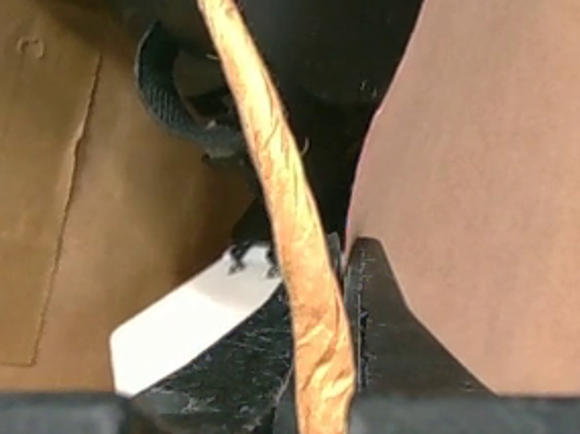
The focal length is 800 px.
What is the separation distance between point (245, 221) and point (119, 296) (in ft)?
0.16

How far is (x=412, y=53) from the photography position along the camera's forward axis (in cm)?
14.1

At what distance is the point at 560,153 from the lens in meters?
0.19

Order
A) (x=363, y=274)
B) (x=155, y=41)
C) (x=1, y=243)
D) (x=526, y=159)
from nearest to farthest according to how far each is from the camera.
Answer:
(x=363, y=274)
(x=526, y=159)
(x=155, y=41)
(x=1, y=243)

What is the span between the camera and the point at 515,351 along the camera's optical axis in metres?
0.18

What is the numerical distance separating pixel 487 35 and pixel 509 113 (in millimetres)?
20

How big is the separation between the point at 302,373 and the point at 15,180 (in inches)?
7.04

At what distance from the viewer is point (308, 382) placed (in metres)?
0.08

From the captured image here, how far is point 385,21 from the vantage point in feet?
0.51

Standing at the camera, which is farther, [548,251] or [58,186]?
[58,186]

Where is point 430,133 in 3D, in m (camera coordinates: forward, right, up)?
(0.148, 0.026, 0.016)

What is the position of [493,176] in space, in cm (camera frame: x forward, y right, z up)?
(16.7, 4.3, 0.9)

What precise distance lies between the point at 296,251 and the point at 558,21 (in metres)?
0.11

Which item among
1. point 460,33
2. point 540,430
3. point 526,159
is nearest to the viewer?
point 540,430

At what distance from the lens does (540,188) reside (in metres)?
0.18

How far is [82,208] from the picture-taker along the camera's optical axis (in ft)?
0.85

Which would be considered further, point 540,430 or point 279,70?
point 279,70

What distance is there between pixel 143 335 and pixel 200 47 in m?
0.10

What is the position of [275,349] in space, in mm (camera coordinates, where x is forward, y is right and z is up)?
(95, -1, -15)

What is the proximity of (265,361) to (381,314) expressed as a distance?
0.066 ft

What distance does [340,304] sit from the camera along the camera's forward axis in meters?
0.10

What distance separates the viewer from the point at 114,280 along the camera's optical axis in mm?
266

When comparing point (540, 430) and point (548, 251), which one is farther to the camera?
point (548, 251)
